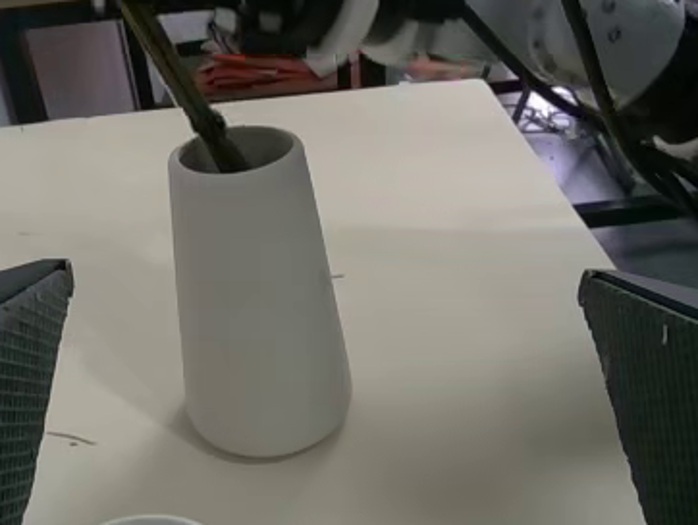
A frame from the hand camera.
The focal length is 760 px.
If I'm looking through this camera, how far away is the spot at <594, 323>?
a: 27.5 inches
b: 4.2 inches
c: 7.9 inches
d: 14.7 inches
b

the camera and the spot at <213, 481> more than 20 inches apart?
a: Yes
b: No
b

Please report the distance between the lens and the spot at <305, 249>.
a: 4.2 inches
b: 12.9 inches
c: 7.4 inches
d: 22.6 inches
b

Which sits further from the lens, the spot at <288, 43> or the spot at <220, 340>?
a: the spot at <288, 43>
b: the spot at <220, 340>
b

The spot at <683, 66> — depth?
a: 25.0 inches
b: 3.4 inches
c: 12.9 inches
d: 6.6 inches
c

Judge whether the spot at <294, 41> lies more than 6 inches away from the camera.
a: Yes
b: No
a

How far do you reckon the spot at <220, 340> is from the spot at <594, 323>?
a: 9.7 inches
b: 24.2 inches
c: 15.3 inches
a

